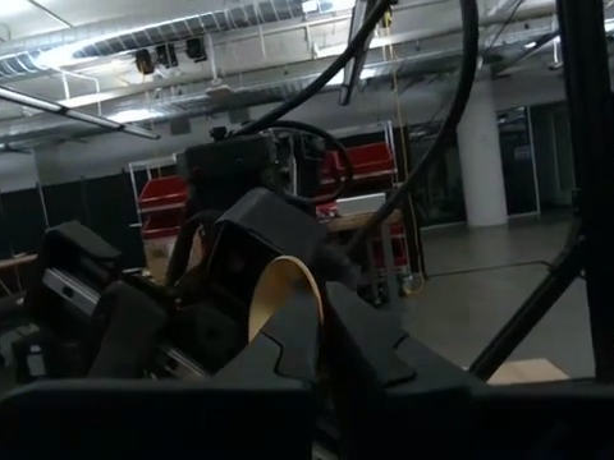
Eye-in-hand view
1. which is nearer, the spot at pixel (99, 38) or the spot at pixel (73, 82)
Closer: the spot at pixel (99, 38)
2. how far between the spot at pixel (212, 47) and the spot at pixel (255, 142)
Straight line: 15.3 feet.
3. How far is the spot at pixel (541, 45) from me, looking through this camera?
Maybe 16.6 feet.
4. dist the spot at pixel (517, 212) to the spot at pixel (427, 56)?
The distance is about 7.8 feet.
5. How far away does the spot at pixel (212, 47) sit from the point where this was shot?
14.4 feet.
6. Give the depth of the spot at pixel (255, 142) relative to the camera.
Maybe 0.8 feet.
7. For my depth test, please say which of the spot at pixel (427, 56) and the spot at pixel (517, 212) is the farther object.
The spot at pixel (517, 212) is the more distant one.
